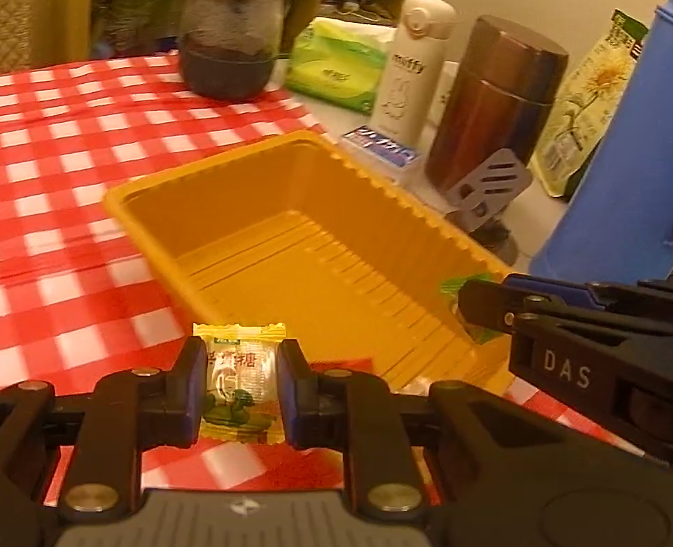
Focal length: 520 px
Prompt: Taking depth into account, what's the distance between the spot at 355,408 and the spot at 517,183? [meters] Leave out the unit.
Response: 0.416

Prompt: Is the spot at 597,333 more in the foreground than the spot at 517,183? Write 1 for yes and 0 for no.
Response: 1

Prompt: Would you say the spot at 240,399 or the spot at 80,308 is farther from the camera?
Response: spot at 80,308

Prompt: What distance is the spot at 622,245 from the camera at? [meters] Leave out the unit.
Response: 0.399

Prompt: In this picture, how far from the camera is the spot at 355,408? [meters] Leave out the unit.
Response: 0.092

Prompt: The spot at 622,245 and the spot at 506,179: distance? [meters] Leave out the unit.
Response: 0.129

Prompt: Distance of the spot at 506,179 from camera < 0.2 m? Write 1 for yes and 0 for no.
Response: 0

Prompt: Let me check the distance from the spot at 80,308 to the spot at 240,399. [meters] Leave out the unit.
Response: 0.238

